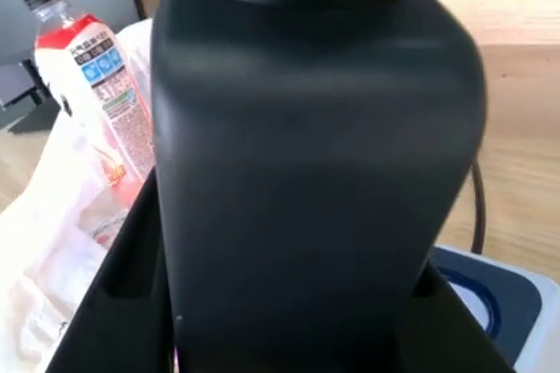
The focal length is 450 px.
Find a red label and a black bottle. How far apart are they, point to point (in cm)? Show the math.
Red label: pixel (55, 41), depth ≈ 33.5 cm
Black bottle: pixel (319, 78), depth ≈ 4.7 cm
Gap in the image plane ≈ 16.8 cm
Depth gap = 33.5 − 4.7 = 28.8 cm
Straight-line distance = √(gap in the image plane² + depth gap²) = √(16.8² + 28.8²) = 33.3 cm
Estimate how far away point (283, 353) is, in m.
0.077
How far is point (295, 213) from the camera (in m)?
0.056
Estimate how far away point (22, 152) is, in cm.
75.3
